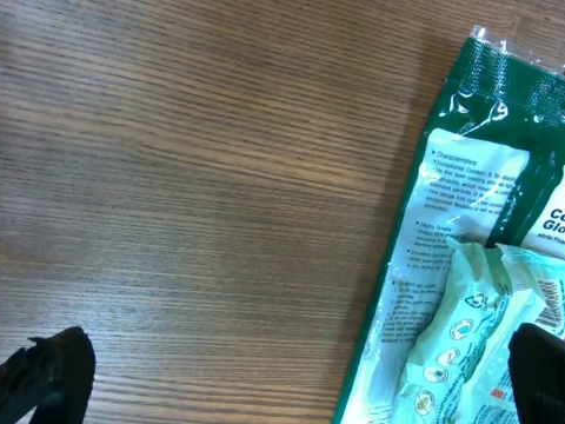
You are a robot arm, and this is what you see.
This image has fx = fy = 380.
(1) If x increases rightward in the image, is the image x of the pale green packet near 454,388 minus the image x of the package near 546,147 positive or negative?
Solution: negative
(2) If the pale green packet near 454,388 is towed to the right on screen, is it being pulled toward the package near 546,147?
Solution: yes
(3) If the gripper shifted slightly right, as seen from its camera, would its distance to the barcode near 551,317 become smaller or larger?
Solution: smaller
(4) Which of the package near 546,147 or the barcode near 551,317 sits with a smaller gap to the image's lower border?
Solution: the barcode
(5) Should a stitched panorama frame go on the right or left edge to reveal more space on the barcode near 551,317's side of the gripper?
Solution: right
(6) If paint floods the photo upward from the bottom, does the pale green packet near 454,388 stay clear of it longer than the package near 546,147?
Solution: no
